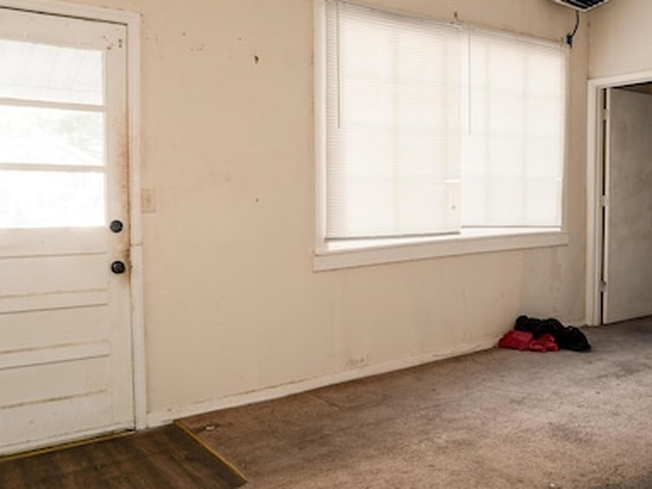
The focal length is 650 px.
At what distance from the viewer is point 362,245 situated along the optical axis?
4428mm

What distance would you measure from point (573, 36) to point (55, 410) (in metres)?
4.81

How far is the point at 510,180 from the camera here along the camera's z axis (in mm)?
5104

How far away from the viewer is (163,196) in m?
3.63

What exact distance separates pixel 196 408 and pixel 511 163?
3.03 meters

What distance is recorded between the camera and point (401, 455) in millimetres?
3130

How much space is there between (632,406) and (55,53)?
145 inches

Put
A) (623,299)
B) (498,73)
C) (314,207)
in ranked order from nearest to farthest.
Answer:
(314,207), (498,73), (623,299)

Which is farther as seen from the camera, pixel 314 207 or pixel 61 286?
pixel 314 207

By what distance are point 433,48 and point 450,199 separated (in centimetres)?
111

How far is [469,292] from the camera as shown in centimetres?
492

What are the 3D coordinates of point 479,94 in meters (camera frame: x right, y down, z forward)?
(1.19, -1.16, 4.87)

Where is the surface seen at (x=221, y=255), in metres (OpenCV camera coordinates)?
(-0.60, 0.06, 3.83)

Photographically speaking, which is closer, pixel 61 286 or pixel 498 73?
pixel 61 286

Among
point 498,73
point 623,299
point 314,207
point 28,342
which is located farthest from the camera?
point 623,299

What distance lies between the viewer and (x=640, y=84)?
222 inches

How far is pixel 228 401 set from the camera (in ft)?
12.8

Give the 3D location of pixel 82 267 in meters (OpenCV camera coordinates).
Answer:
(-1.24, 0.11, 3.46)

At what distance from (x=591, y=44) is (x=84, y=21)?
13.8 ft

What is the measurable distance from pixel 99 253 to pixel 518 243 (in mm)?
3234

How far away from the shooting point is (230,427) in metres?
3.61

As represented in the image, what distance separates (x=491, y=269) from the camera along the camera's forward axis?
5.04 m
